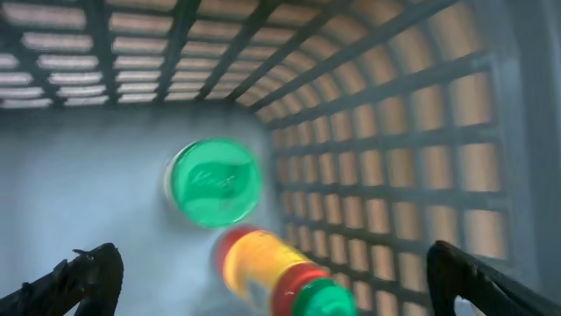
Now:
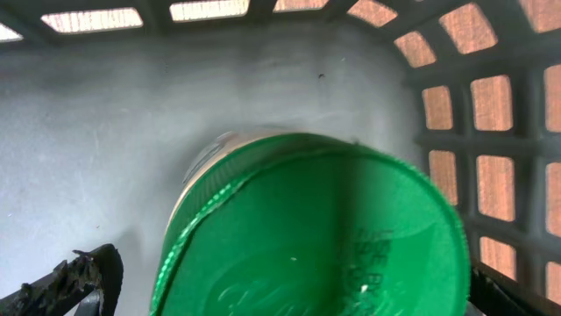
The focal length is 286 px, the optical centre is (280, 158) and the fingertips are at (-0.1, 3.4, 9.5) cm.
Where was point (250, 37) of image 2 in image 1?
[195, 109]
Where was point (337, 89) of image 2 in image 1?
[235, 131]
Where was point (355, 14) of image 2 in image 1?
[241, 101]
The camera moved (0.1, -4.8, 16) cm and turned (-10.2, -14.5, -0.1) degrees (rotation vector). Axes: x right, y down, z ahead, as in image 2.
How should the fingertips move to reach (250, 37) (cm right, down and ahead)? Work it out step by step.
Same point in image 1: (195, 109)
Lens distortion: small, but the shift is too small to rely on once the turn is undone
Depth by eye ≈ 12.6 cm
Right of the camera = (x − centre x) × depth ÷ focal length = (250 − 280) × 12.6 ÷ 286 = -1.3 cm
Down from the camera = (y − centre y) × depth ÷ focal length = (37 − 158) × 12.6 ÷ 286 = -5.3 cm
From the fingertips = (right, down, depth) − fingertips = (-1.3, -5.3, 12.6) − (-0.1, 3.4, 9.5) = (-1.2, -8.7, 3.1) cm
Would the fingertips close on that exact spot? no
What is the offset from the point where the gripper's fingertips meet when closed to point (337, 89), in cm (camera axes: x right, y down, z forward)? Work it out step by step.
Same point in image 1: (235, 131)
Lens distortion: small
Corrected for the turn = (235, 131) rotated by (10.2, 14.5, 0.1) degrees = (308, 78)
Shift in x = 308 − 337 = -29 px
Pixels from centre = 308 − 280 = 28 px
Depth = (focal length × move right − pixels from centre × move ahead) ÷ shift = (286 × 0.1 − 28 × 16) ÷ (-29) = (28.6 − 448) ÷ (-29) = -419.4 ÷ (-29) = 14.5 cm
Right of the camera = (x − centre x) × depth ÷ focal length = (337 − 280) × 14.5 ÷ 286 = 2.9 cm
Down from the camera = (y − centre y) × depth ÷ focal length = (89 − 158) × 14.5 ÷ 286 = -3.5 cm
From the fingertips = (right, down, depth) − fingertips = (2.9, -3.5, 14.5) − (-0.1, 3.4, 9.5) = (3.0, -6.9, 5.0) cm
Would the fingertips close on that exact spot? no
